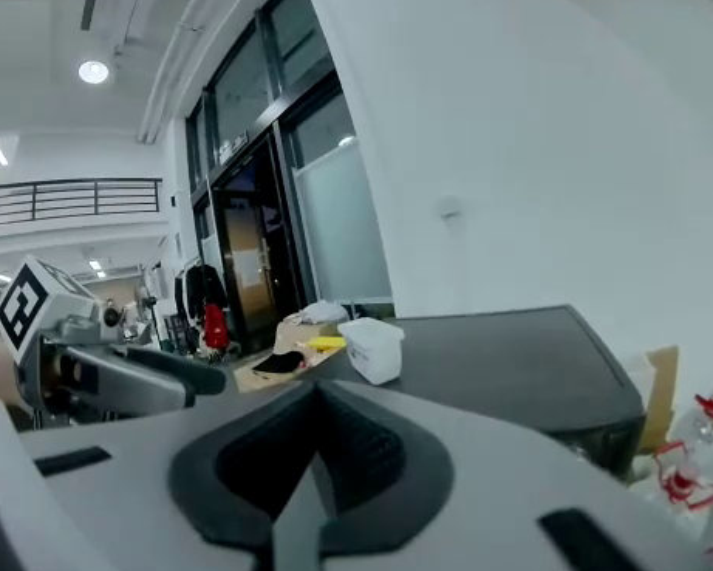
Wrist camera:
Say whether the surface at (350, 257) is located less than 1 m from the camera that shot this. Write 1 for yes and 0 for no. 0
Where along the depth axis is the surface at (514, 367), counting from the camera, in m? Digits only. 0.37
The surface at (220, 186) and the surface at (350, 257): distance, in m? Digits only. 2.33
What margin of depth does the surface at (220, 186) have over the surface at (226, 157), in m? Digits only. 0.38
